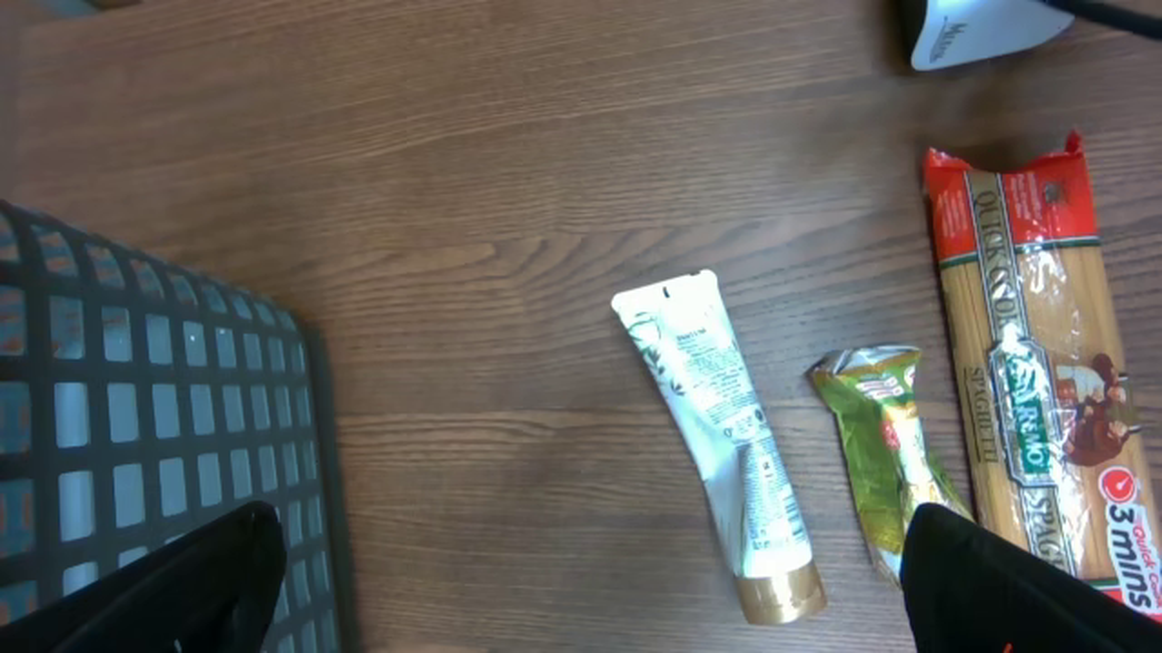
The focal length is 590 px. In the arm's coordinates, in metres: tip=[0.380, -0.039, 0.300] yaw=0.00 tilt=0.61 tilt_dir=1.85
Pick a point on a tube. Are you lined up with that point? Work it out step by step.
Tube: pixel (672, 311)
Spot straight below the gripper: (669, 436)
Offset right in the image: about 0.005 m
Offset up in the image: about 0.080 m
Image right, in the arm's axes = (cos(yaw), sin(yaw)) = (cos(0.00), sin(0.00)) = (1.000, 0.000)
Image up, in the arm's axes = (-sin(yaw), cos(yaw)) = (0.000, 1.000)
Move = offset right * image right + offset up * image up = 0.005 * (1.000, 0.000) + 0.080 * (0.000, 1.000) = (0.005, 0.080) m
Goal = tip + move = (0.380, -0.039) + (0.005, 0.080) = (0.385, 0.041) m
Distance to move = sqrt(0.005^2 + 0.080^2) = 0.080 m
Lined up (within 0.02 m)? 0.080 >= 0.02, so no
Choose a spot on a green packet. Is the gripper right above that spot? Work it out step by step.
Green packet: pixel (861, 378)
Spot straight below the gripper: (669, 436)
Offset right in the image: about 0.108 m
Offset up in the image: about 0.036 m
Image right, in the arm's axes = (cos(yaw), sin(yaw)) = (cos(0.00), sin(0.00)) = (1.000, 0.000)
Image up, in the arm's axes = (-sin(yaw), cos(yaw)) = (0.000, 1.000)
Move = offset right * image right + offset up * image up = 0.108 * (1.000, 0.000) + 0.036 * (0.000, 1.000) = (0.108, 0.036) m
Goal = tip + move = (0.380, -0.039) + (0.108, 0.036) = (0.488, -0.003) m
Distance to move = sqrt(0.108^2 + 0.036^2) = 0.114 m
Lined up (within 0.02 m)? 0.114 >= 0.02, so no
